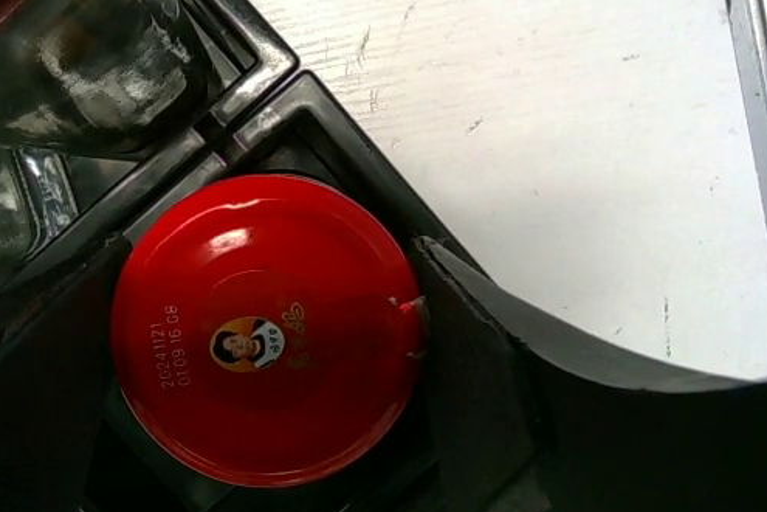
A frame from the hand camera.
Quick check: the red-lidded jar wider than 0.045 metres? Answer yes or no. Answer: Yes
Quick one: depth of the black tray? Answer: From where the picture was taken, the black tray is about 0.184 metres away.
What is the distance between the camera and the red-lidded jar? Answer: The camera sees the red-lidded jar at a depth of 0.118 metres.
